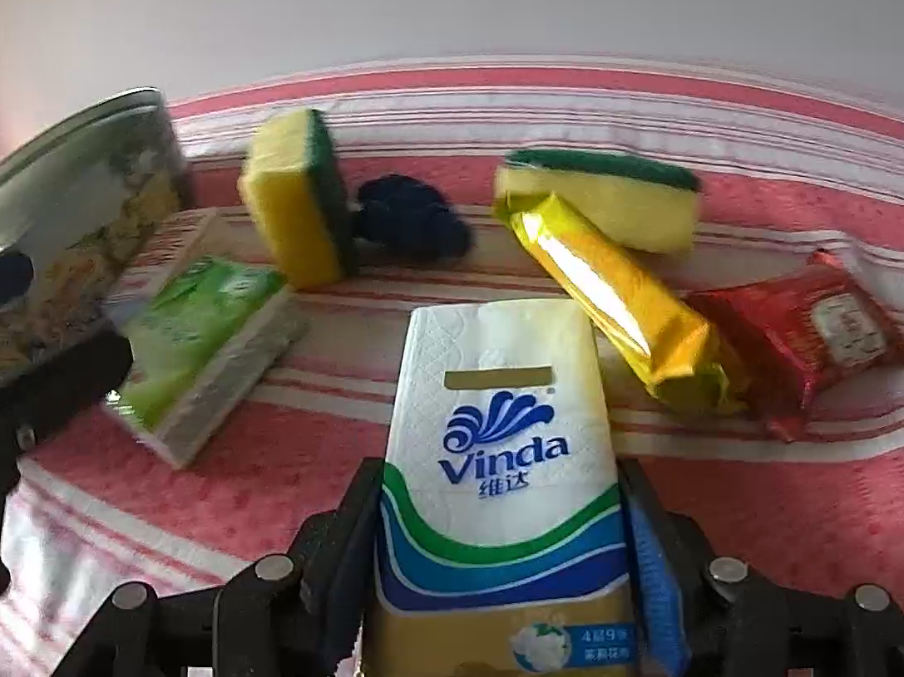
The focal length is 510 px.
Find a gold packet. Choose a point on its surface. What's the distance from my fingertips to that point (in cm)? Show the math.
Where the fingertips would meet: pixel (489, 476), depth ~ 12.9 cm
Gold packet: pixel (625, 314), depth ~ 12.5 cm
Forward = object depth - fingertip depth = 12.5 - 12.9 = -0.4 cm
Right of the fingertips ~ 3.4 cm
Down from the fingertips ~ -4.2 cm
Straight-line distance = sqrt(forward**2 + right**2 + down**2) = sqrt((-0.4)**2 + 3.4**2 + (-4.2)**2) = 5.4 cm
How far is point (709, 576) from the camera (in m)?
0.07
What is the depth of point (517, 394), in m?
0.12
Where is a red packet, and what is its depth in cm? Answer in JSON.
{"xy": [804, 339], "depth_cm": 12.3}
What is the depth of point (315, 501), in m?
0.12
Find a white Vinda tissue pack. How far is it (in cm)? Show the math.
Location: (502, 472)
Edges: (380, 495), (620, 495)
Size in pixels = 620 - 380 = 240 px
Actual size ~ 4.9 cm
Depth = focal length * actual size / size in pixels = 510 * 4.9 / 240 = 10.4 cm
